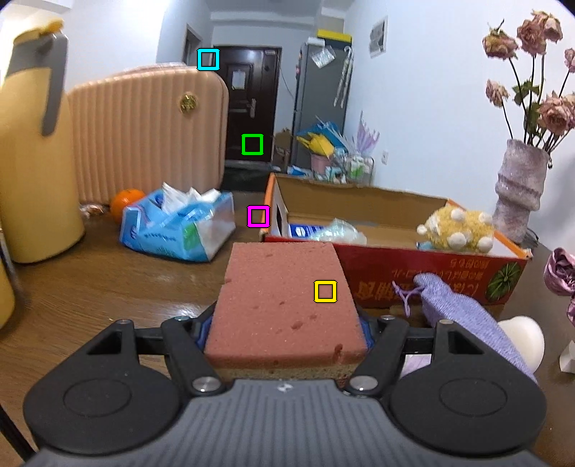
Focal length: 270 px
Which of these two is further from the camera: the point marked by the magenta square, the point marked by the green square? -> the point marked by the green square
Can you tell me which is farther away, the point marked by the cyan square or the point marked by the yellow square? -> the point marked by the cyan square
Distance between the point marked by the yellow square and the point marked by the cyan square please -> roughly 482.2 cm
